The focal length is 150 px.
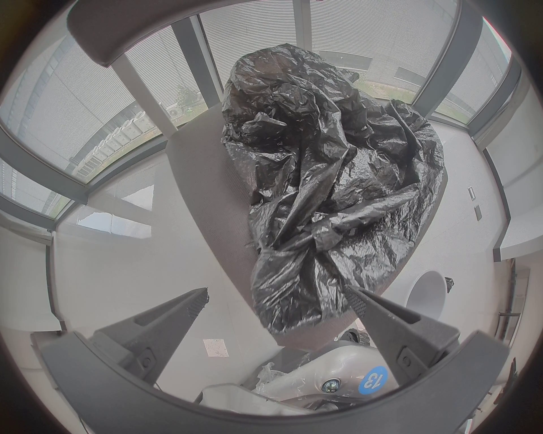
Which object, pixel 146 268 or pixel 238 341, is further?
pixel 146 268

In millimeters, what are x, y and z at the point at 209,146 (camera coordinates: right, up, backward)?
(-87, 101, -186)

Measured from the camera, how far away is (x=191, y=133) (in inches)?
7.93

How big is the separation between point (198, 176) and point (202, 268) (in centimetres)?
50.5

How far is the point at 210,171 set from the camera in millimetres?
175

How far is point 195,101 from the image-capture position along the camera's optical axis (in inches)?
23.45

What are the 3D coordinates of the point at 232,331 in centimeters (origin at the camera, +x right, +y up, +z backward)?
(-15.7, -45.5, -48.5)

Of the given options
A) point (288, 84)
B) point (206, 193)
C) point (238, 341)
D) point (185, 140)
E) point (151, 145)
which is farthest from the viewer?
point (151, 145)

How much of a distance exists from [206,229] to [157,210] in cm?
70.0

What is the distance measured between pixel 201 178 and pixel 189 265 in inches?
21.07

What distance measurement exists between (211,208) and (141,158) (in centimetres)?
98.6

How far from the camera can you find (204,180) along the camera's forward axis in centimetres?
17.3

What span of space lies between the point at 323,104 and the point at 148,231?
33.73 inches

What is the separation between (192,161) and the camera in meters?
0.185

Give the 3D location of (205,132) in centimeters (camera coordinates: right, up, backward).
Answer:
(-10.2, 13.2, -19.6)

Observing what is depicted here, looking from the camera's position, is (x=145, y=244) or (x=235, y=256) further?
(x=145, y=244)

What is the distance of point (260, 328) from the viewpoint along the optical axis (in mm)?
488

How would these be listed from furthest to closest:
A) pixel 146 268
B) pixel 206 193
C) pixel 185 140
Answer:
pixel 146 268, pixel 185 140, pixel 206 193

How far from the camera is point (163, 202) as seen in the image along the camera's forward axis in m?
0.641

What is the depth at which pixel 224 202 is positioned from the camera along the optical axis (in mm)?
160

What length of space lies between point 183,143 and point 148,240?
66.6 cm

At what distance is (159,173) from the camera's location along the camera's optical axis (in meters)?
0.688

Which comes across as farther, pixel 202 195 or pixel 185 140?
pixel 185 140
